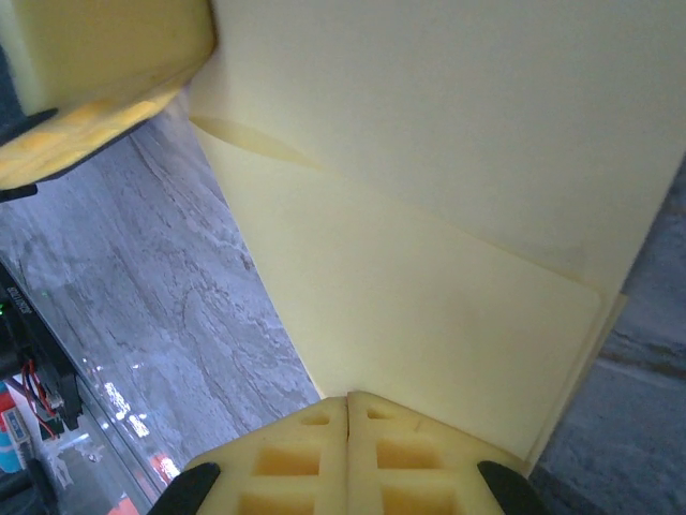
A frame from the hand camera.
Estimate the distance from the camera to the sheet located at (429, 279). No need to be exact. Approx. 3 inches.
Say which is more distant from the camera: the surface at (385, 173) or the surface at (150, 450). The surface at (150, 450).
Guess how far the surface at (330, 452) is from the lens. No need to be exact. Approx. 3 inches.
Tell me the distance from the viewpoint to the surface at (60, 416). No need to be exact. Approx. 13 inches.
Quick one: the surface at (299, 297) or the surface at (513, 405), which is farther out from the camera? The surface at (299, 297).
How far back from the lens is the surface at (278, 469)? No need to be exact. Approx. 3 inches.
